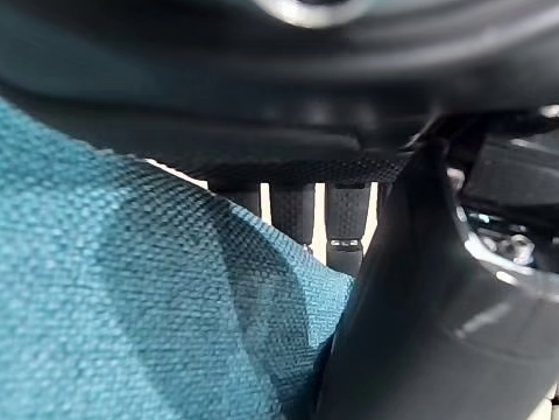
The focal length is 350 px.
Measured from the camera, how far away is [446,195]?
0.205 feet

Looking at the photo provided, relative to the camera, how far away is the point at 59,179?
0.244 ft

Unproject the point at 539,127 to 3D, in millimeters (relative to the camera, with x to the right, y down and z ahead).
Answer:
(49, -16, 61)

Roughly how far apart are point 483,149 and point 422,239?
0.070ft

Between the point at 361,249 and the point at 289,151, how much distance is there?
0.269ft

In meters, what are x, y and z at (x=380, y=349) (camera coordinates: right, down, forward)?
(0.022, 0.031, 0.075)

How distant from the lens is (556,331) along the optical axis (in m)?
0.056

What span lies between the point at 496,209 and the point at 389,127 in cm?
2.9

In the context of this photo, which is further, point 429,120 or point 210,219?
point 210,219

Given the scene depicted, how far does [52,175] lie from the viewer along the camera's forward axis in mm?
74

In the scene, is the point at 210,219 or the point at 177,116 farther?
the point at 210,219

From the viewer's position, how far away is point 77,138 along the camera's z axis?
73mm

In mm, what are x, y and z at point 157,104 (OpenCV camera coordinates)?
(-20, -17, 62)

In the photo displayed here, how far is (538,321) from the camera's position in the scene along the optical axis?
0.056 meters

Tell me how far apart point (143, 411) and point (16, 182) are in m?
0.049

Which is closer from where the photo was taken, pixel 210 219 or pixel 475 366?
pixel 475 366

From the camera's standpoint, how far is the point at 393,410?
7.6 cm

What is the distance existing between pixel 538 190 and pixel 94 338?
9.0cm

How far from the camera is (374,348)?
0.076 metres

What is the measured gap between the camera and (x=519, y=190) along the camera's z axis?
6.6cm
